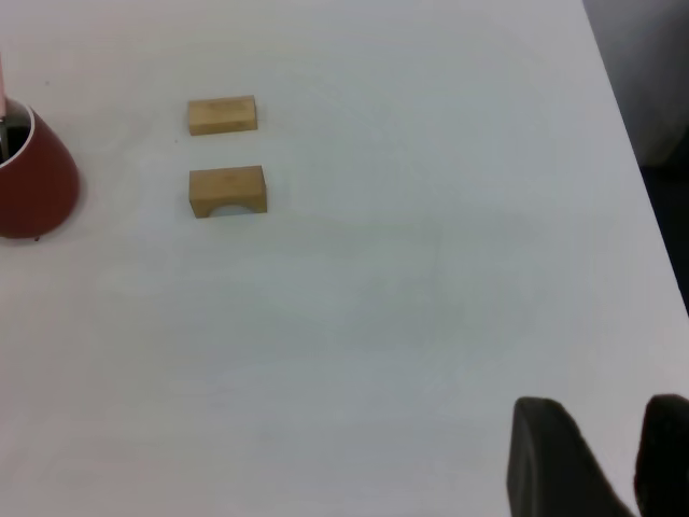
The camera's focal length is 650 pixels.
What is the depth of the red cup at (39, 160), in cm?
56.3
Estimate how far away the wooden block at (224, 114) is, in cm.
62.1
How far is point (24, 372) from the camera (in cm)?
51.9
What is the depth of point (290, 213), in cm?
59.3
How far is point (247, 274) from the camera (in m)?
0.563
